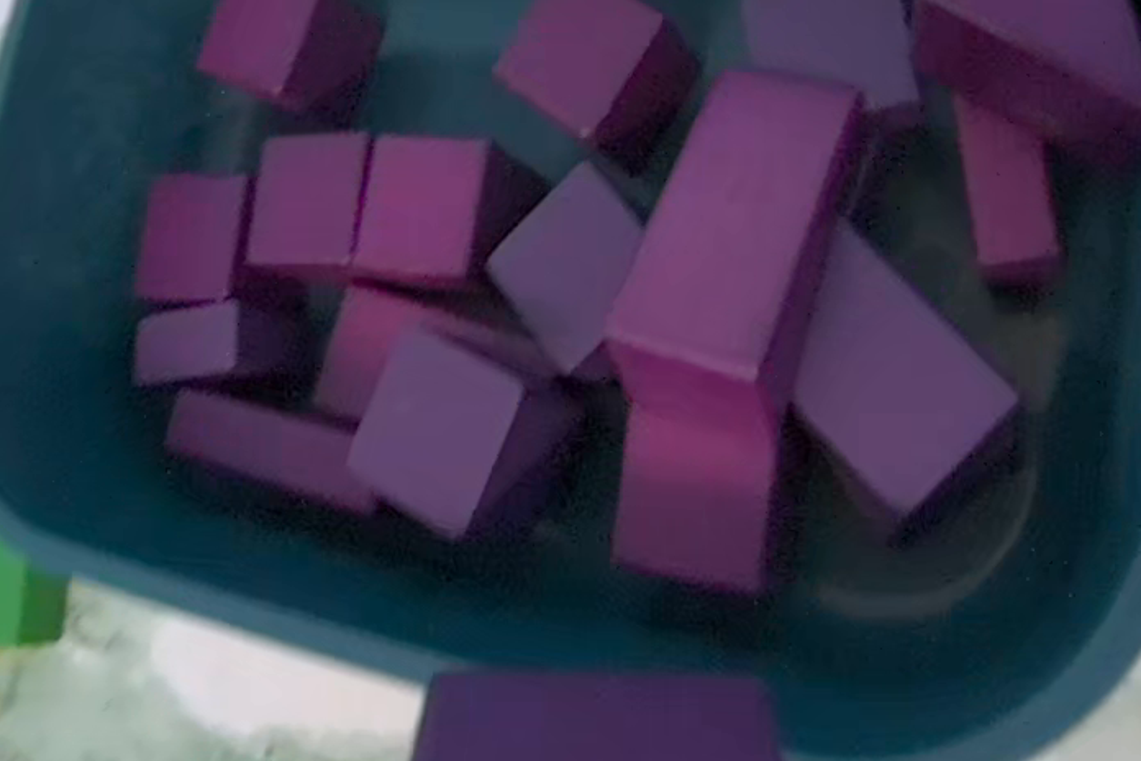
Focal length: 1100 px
the purple bar at (738,238) depth from viewpoint ... 19.1 cm.
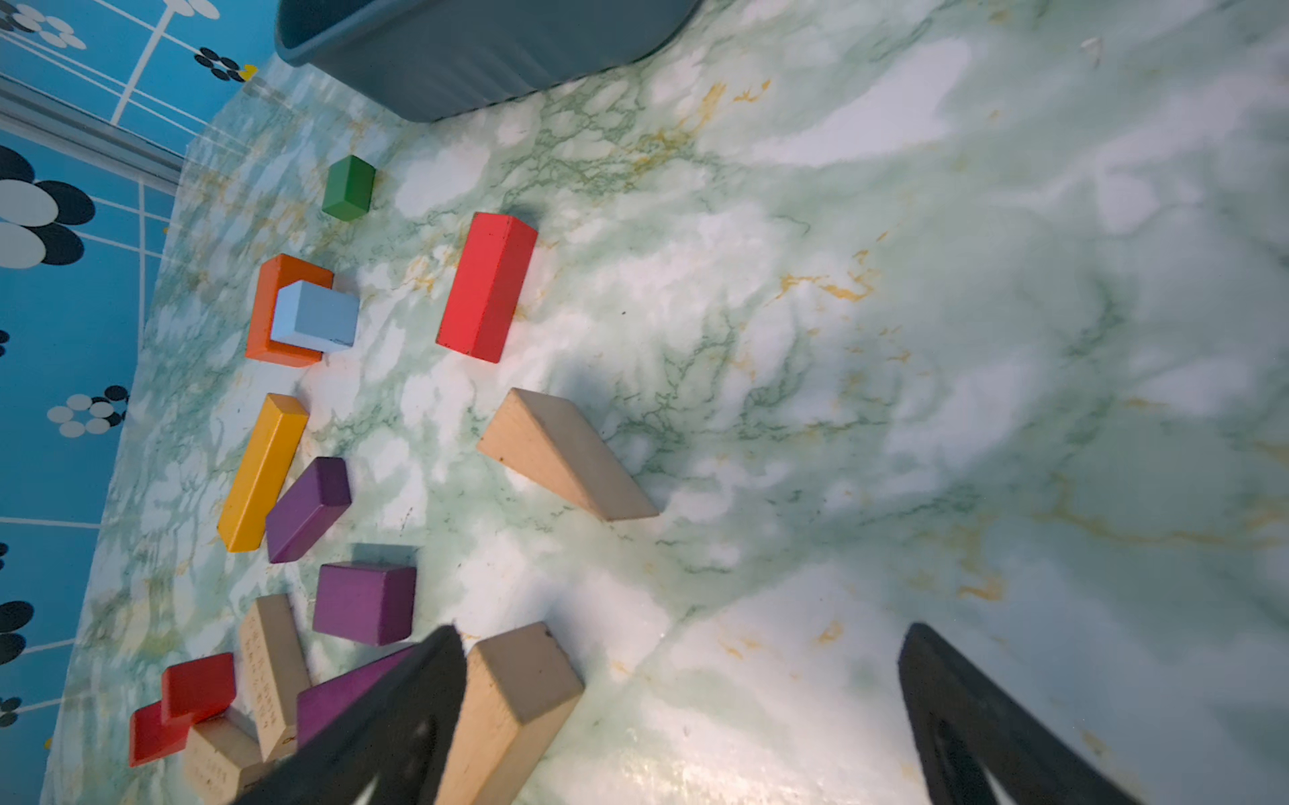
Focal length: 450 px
the purple bar at (324,700) depth from viewpoint ... 19.2 cm.
